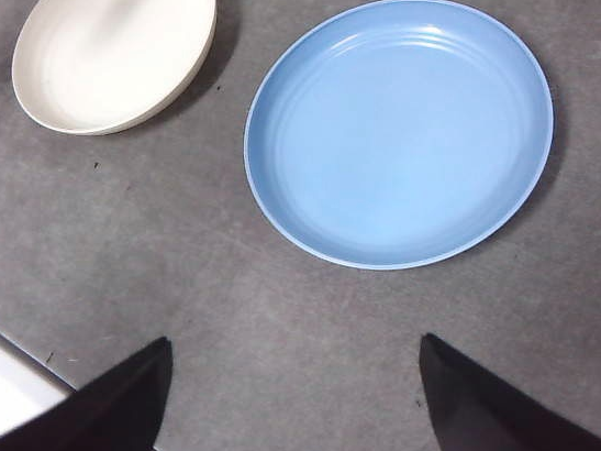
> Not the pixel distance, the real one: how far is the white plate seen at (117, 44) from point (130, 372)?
Somewhere around 41.3 cm.
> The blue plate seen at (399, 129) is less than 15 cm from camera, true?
no
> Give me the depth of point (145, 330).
About 35.3 cm.
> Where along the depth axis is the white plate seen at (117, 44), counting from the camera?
44.3 cm.
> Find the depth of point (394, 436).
About 28.7 cm.
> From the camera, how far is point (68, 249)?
The depth is 39.6 cm.
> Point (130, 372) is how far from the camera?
About 10.0 cm from the camera.
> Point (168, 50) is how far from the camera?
About 42.5 cm from the camera.
